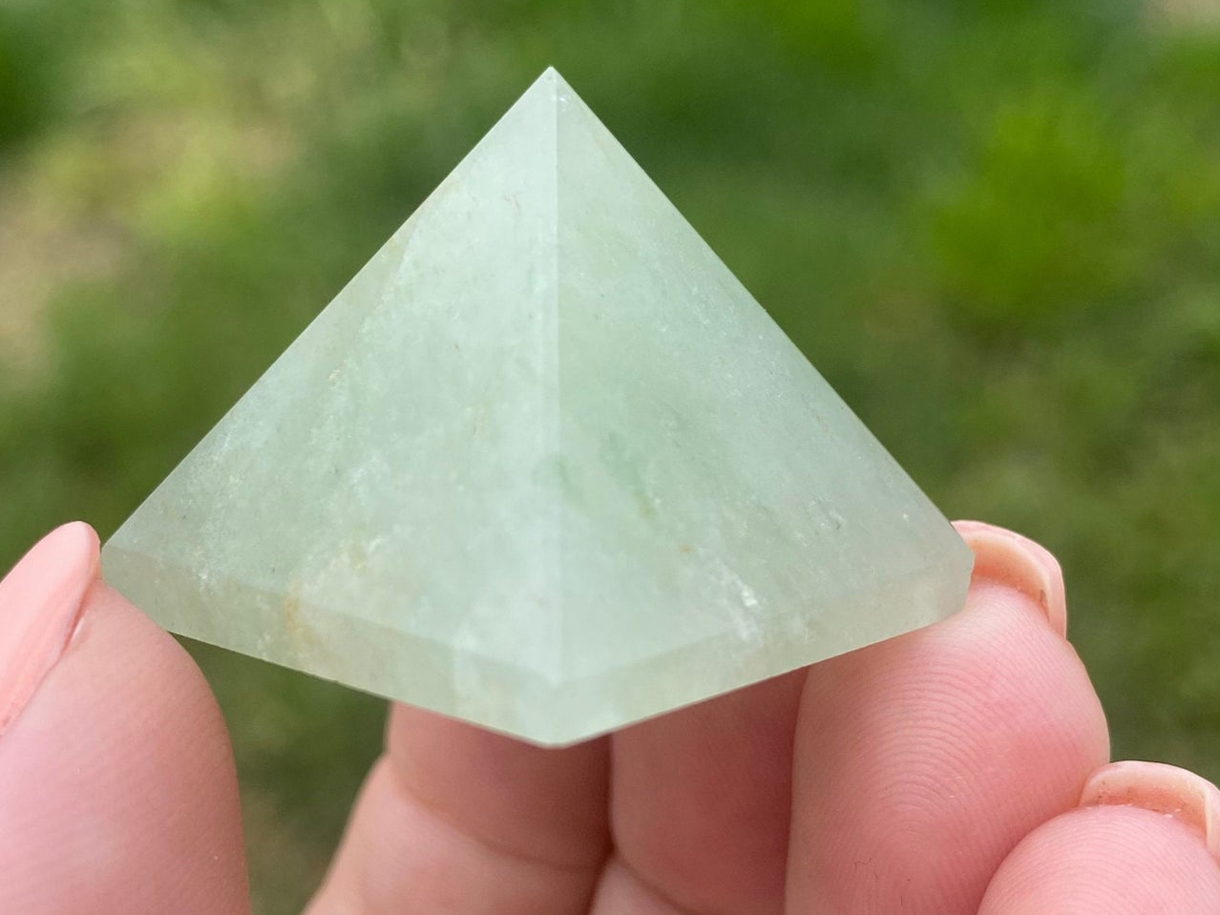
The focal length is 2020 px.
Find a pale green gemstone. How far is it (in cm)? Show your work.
Position in the image: (539, 470)
Opposite edges: (112, 539), (898, 470)
Span in pixels = √((898 − 112)² + (539 − 470)²) = 789 px
Actual span ≈ 3.9 cm
Distance from the camera = focal length × actual span / span in pixels = 2020 × 3.9 / 789 = 10.0 cm
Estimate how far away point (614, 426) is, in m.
0.097
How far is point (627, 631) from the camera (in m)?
0.091
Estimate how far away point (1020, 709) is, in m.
0.111
